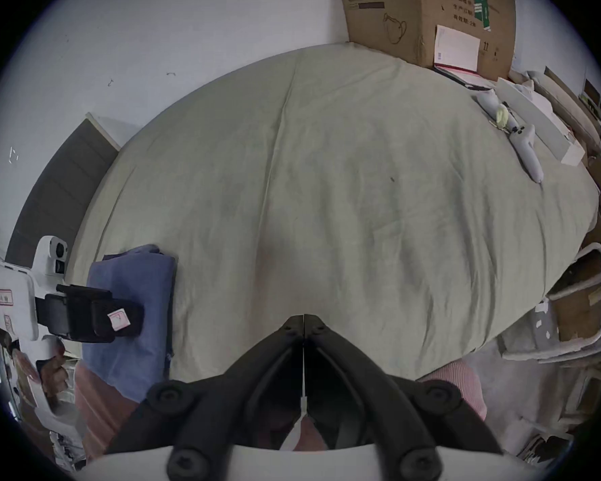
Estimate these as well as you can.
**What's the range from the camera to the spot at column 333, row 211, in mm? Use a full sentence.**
The depth of the spot at column 333, row 211 is 176 mm.

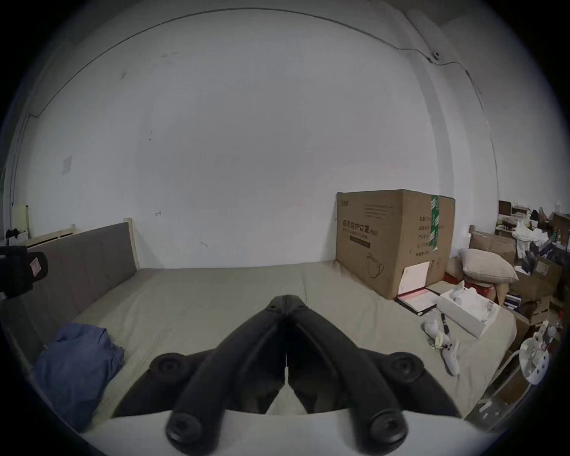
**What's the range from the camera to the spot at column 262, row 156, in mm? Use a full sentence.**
The depth of the spot at column 262, row 156 is 1010 mm.

